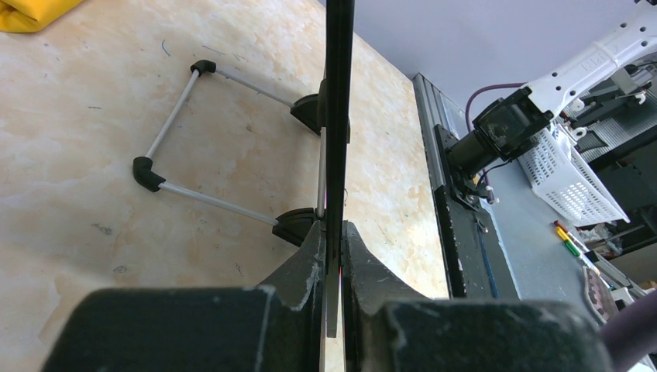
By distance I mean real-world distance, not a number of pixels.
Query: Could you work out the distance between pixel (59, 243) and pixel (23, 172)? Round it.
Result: 5 cm
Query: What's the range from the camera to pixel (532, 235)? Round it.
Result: 64 cm
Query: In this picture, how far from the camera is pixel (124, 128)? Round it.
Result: 23 cm
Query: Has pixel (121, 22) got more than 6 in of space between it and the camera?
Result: yes
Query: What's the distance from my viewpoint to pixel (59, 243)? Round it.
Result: 17 cm
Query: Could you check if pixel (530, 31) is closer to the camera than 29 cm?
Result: no
